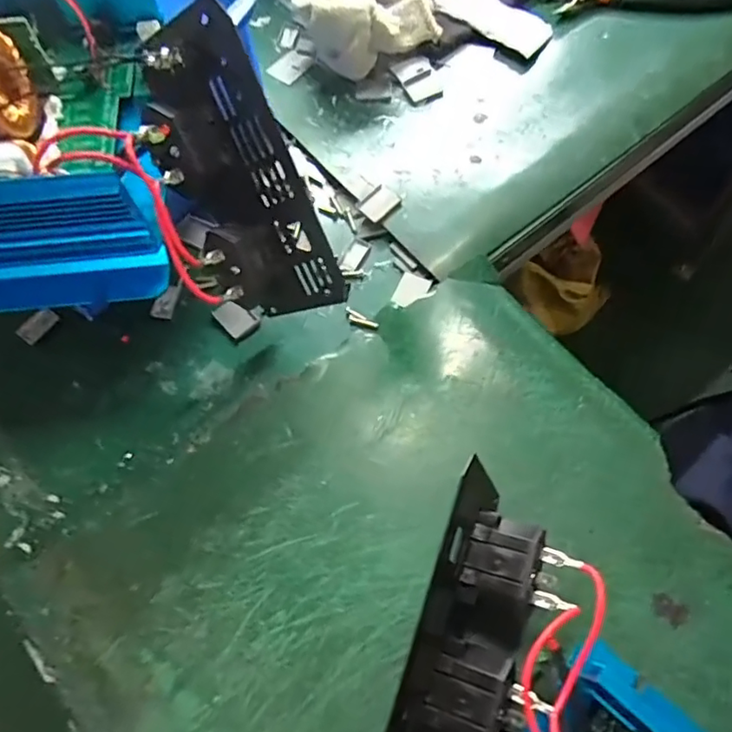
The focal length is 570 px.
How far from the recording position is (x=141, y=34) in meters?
0.293

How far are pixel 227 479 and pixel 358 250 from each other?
0.512 feet

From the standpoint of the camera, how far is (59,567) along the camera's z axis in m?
0.278

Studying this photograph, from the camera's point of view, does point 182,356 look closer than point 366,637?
No

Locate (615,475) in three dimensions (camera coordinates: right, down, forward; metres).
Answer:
(0.127, 0.056, 0.283)

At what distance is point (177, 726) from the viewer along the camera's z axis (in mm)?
247

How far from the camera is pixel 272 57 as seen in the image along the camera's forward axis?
0.417 m

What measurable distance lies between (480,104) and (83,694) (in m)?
0.405

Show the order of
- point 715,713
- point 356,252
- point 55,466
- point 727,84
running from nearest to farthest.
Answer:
point 715,713 < point 55,466 < point 356,252 < point 727,84

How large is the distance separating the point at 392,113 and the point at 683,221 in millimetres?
923

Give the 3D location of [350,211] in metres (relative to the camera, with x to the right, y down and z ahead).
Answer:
(-0.009, -0.095, 0.357)

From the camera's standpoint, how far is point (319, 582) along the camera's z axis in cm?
27.1

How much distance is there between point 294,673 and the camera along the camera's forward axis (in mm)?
254

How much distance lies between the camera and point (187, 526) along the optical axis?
28.4cm

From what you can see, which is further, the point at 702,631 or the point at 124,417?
the point at 124,417

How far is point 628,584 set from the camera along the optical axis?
26.2 centimetres

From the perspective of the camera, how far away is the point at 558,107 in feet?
1.253

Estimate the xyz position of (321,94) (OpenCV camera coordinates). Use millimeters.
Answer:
(-30, -184, 398)

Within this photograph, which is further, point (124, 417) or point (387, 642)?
point (124, 417)

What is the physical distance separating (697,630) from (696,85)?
33.6 centimetres

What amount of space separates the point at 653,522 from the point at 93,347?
12.42 inches

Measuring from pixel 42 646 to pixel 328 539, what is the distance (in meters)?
0.141

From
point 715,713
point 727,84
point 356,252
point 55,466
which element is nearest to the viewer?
point 715,713
